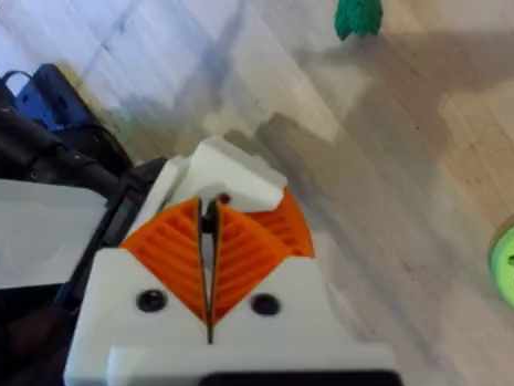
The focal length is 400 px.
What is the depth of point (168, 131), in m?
0.41
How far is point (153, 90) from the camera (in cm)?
40.6
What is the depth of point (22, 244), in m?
0.20
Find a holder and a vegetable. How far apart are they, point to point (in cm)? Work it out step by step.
Holder: pixel (505, 272), depth ≈ 31.9 cm
Vegetable: pixel (358, 17), depth ≈ 30.0 cm
Gap in the image plane ≈ 23.0 cm
Depth gap = 31.9 − 30.0 = 1.9 cm
Straight-line distance = √(gap in the image plane² + depth gap²) = √(23.0² + 1.9²) = 23.1 cm
